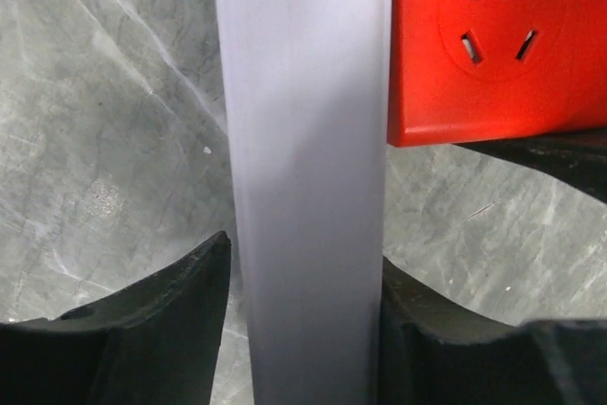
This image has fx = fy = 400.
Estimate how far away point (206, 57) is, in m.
0.14
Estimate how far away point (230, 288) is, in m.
0.17
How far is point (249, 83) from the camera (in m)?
0.07
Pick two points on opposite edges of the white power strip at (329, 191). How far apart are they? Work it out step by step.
Actual size ≈ 3.0 cm
Edge pixels: (234, 191), (383, 191)
Size in the image = 383 − 234 = 149 px
